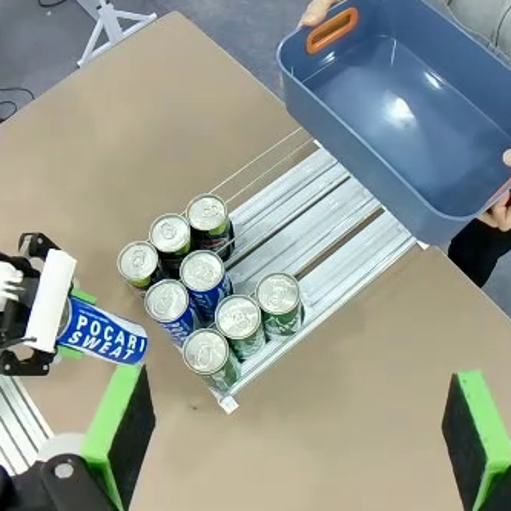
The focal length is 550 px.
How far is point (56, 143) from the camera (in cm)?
89.2
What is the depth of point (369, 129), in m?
0.645
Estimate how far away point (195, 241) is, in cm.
70.9
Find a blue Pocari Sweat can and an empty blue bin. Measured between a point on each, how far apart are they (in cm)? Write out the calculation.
Blue Pocari Sweat can: pixel (100, 330), depth ≈ 54.0 cm
Empty blue bin: pixel (419, 106), depth ≈ 65.4 cm
Gap across the image ≈ 43.6 cm
Depth gap = 65.4 − 54.0 = 11.4 cm
Distance = √(gap across the image² + depth gap²) = √(43.6² + 11.4²) = 45.1 cm
